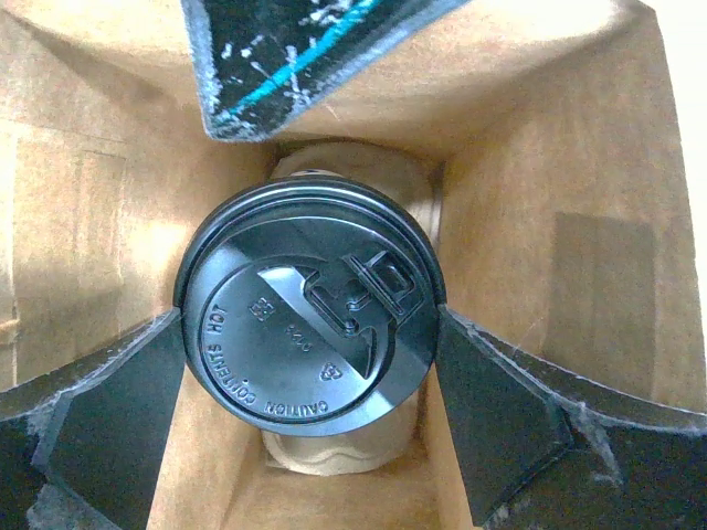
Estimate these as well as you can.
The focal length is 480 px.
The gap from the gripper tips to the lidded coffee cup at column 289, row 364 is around 1.5 centimeters.
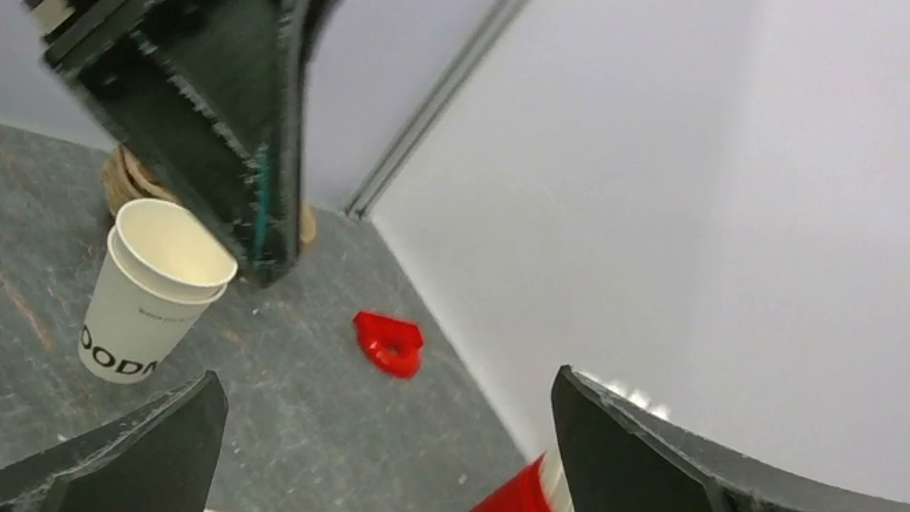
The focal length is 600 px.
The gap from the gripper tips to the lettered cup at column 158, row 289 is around 29.5 centimeters.
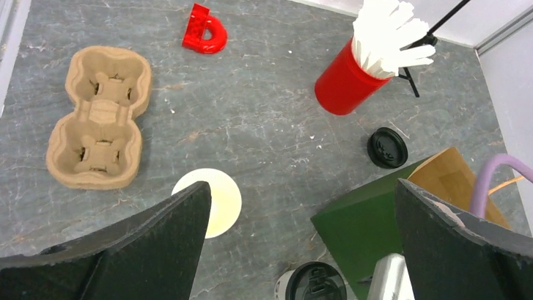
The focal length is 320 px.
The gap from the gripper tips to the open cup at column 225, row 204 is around 28.9 centimeters.
